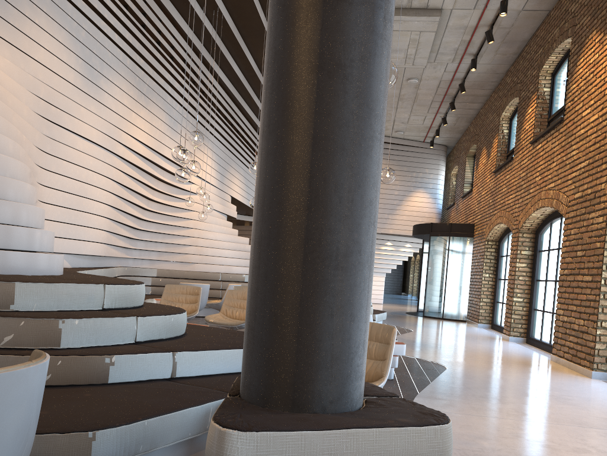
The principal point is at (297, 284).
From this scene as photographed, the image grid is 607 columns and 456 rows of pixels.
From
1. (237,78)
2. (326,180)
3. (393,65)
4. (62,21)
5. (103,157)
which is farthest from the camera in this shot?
(237,78)

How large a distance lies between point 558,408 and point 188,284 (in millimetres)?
5539

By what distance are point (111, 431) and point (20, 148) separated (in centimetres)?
330

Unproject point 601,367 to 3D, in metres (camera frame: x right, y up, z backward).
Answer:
(3.88, -1.05, -6.67)

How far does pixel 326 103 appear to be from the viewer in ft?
4.57

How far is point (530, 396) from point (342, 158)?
15.5 feet

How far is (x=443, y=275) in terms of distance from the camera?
49.3 ft

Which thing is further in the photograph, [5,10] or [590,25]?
[590,25]

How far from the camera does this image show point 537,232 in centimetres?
1026

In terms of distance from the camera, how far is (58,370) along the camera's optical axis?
277cm

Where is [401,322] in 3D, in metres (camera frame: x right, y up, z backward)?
(2.61, -0.94, -13.12)

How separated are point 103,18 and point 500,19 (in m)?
7.31

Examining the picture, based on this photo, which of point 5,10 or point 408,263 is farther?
point 408,263

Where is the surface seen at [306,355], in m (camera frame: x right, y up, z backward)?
(0.02, -0.19, -1.41)

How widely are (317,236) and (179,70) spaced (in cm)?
914

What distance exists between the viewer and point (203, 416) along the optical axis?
2.71 metres

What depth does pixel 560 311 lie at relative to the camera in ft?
26.0

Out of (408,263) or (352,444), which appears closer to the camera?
(352,444)

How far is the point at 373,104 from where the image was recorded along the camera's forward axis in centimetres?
145

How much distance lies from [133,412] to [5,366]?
79 cm

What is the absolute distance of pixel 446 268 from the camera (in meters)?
14.9

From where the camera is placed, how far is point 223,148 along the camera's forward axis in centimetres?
1246

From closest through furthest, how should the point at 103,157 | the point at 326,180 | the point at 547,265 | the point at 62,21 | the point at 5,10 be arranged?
1. the point at 326,180
2. the point at 5,10
3. the point at 62,21
4. the point at 103,157
5. the point at 547,265
